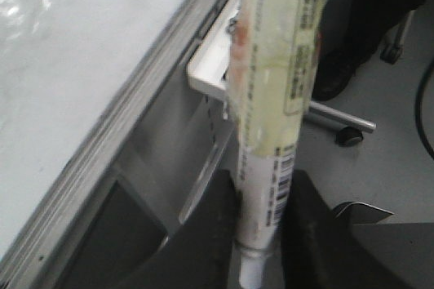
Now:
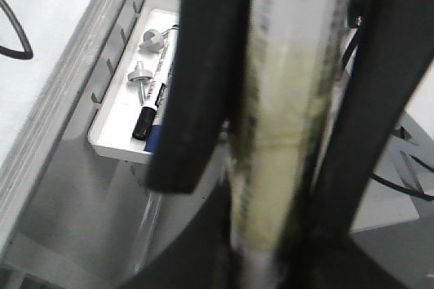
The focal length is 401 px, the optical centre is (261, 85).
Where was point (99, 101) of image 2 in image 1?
[201, 37]
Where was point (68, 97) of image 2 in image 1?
[201, 16]
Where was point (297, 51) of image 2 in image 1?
moved
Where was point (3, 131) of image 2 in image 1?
[149, 32]
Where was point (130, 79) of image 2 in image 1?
[230, 24]
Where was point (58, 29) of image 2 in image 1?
out of view
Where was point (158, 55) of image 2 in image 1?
hidden
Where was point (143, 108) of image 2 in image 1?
hidden
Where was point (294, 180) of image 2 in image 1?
moved
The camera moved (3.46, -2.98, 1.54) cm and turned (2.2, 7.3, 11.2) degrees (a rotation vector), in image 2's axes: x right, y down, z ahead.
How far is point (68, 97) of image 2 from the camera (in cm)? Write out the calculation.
Same point in image 1: (201, 16)
Lens distortion: small
Without the rotation = (201, 16) rotated by (-2.2, -7.3, -11.2) degrees = (137, 48)
Disparity in x = 137 - 68 = 69 px
Pixels from centre = 137 - 261 = -124 px
Depth = (focal length * move right - pixels from centre * move ahead) / disparity = (401 * 3.46 - (-124) * 1.54) / 69 = (1387.46 - (-190.96)) / 69 = 1578.42 / 69 = 22.9 cm
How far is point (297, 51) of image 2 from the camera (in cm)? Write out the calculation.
Same point in image 1: it moved, so can't triangulate
Depth by eye ≈ 6.4 cm
